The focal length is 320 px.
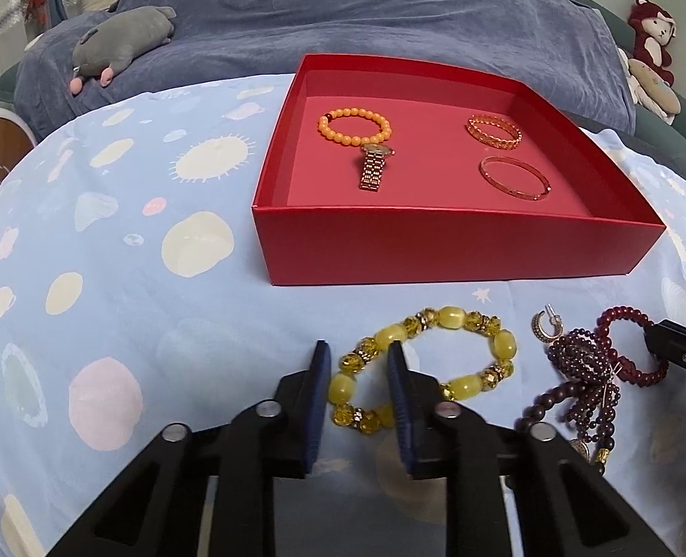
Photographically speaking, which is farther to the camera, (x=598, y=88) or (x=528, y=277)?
(x=598, y=88)

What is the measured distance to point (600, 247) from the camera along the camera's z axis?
0.130m

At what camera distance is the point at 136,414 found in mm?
105

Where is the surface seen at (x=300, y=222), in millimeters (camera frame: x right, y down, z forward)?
(-16, -21, 114)

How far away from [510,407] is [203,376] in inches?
5.12

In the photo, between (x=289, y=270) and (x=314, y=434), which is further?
(x=289, y=270)

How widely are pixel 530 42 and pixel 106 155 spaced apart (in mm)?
1355

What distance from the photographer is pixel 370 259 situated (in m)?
0.134

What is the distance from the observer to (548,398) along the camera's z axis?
11.0 centimetres

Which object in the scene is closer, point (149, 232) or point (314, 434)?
point (314, 434)

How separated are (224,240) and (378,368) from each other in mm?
106

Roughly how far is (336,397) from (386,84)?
29.5 centimetres

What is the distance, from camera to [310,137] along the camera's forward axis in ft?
0.758

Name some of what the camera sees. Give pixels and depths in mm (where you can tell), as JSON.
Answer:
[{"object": "orange bracelet", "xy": [355, 126]}, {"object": "watch", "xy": [375, 166], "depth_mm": 193}, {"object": "red box", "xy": [460, 253], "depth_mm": 131}, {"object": "yellow bracelet", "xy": [429, 370]}]

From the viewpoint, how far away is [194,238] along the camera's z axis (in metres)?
0.166

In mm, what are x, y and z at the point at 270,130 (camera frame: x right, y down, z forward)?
(-62, -125, 242)

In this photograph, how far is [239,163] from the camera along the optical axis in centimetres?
21.2

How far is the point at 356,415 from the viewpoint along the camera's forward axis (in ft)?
0.363
